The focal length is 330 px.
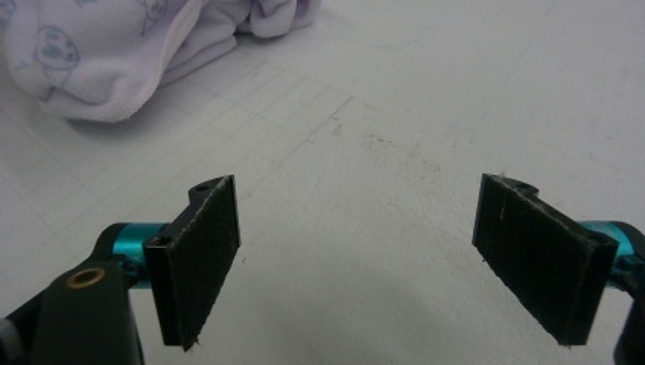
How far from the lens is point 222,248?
0.289ft

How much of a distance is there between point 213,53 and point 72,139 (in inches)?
4.39

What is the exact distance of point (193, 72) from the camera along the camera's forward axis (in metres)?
0.242

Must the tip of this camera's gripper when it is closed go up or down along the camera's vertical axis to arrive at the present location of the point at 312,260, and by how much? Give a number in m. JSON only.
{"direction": "down", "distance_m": 0.028}

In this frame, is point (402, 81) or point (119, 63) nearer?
point (119, 63)

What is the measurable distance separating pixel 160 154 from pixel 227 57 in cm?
10.5

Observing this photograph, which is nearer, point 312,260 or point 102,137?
point 312,260

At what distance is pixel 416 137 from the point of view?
18.8 cm

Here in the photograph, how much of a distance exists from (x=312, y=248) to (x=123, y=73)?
0.145 m

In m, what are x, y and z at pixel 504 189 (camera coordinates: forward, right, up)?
(0.088, 0.049, -0.002)

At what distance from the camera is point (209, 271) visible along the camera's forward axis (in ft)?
0.258

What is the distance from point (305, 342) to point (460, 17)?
0.918 feet

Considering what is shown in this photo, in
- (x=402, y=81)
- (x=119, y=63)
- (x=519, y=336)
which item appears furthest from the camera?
(x=402, y=81)

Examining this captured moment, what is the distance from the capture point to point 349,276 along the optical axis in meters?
0.138

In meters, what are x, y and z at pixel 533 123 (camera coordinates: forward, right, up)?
(0.191, 0.123, 0.034)

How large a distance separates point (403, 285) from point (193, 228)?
93 millimetres

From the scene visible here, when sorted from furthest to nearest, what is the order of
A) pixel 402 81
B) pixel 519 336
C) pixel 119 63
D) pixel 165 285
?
pixel 402 81, pixel 119 63, pixel 519 336, pixel 165 285

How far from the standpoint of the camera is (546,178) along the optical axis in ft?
0.543

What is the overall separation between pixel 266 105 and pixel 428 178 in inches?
4.35

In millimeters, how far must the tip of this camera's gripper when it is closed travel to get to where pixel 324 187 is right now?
57

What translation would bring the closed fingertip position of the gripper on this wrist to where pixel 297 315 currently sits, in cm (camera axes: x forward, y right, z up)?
(1.6, -1.8, -4.5)

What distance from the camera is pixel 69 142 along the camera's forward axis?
19.9 cm

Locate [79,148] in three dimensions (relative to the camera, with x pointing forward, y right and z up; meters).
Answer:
(0.195, -0.144, 0.020)

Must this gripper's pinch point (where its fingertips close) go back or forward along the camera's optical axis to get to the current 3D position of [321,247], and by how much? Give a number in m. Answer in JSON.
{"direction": "forward", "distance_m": 0.034}

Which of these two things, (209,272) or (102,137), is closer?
(209,272)

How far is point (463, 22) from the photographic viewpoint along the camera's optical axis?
27.1 cm

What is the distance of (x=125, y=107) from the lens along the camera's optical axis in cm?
18.6
